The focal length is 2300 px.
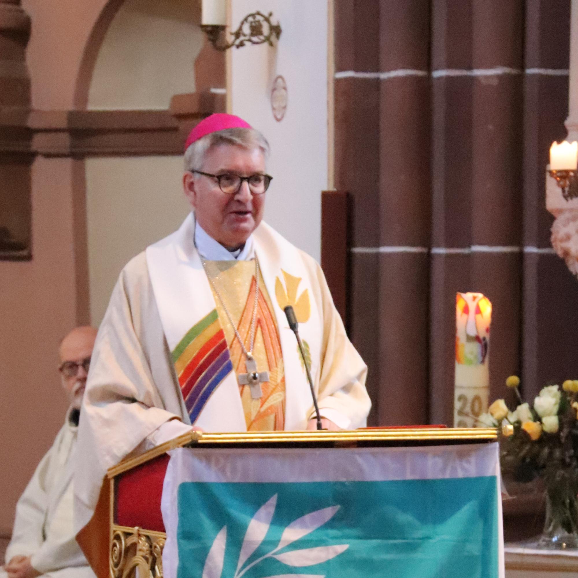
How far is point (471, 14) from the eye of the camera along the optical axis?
8.64 metres

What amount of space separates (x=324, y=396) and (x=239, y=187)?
0.67m

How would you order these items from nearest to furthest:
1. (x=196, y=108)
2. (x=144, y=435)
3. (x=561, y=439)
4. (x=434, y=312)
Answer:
1. (x=144, y=435)
2. (x=561, y=439)
3. (x=434, y=312)
4. (x=196, y=108)

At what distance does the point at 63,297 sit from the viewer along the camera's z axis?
1256cm

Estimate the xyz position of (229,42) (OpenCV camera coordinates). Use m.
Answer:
(-0.27, -1.12, 10.47)

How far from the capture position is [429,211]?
884 centimetres

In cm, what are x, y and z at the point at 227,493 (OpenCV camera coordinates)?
(-13, 42, 473)

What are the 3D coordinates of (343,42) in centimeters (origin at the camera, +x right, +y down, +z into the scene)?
(21, -96, 897)

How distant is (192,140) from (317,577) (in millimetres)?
1847

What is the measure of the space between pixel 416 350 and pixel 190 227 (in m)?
2.47

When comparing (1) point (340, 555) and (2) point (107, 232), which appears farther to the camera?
(2) point (107, 232)

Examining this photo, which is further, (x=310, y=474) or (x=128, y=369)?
(x=128, y=369)

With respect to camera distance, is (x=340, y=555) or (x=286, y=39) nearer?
(x=340, y=555)

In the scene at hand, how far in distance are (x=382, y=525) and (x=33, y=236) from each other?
8.06 m

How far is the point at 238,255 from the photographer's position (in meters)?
6.59

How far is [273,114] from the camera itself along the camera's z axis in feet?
32.5

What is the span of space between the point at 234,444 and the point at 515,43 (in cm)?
413

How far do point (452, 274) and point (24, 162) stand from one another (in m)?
4.45

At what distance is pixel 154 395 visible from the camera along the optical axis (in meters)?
5.97

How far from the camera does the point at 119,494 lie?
5590 mm

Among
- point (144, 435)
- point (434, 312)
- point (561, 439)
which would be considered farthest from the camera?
point (434, 312)

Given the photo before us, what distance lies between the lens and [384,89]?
8875 mm

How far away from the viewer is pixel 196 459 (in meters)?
4.73
